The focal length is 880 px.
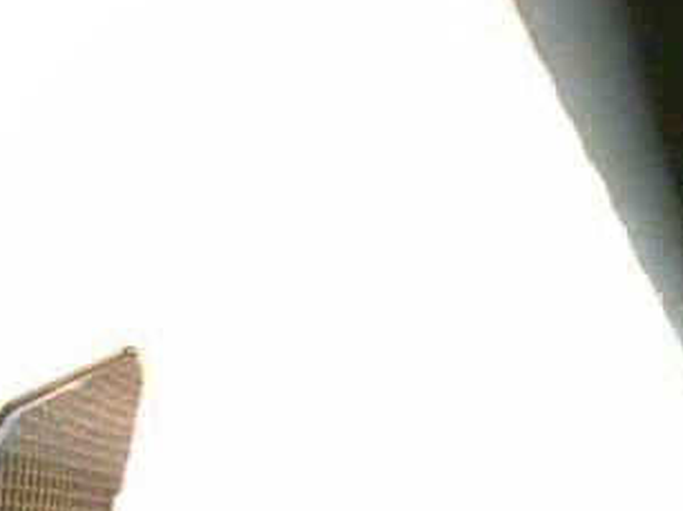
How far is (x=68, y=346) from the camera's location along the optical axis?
0.530 ft

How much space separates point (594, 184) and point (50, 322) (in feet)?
0.335

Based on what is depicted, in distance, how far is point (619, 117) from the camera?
0.515 feet

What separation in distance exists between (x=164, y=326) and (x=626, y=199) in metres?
0.088

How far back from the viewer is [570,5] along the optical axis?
156 millimetres

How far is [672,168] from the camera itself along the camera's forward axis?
0.511 feet

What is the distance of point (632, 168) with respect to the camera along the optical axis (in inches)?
6.15

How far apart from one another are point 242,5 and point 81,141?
0.041 metres

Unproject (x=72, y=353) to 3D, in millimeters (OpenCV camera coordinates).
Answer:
(-47, 18, 161)

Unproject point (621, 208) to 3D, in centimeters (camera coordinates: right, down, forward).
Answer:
(5.2, -0.9, 15.7)

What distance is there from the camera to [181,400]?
0.159 m

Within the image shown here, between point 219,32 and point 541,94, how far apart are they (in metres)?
0.064

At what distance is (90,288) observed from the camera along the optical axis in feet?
0.542

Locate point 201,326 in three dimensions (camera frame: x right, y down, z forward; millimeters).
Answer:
(-25, 13, 162)

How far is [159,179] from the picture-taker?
171 millimetres

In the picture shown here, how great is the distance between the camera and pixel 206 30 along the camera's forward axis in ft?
0.583
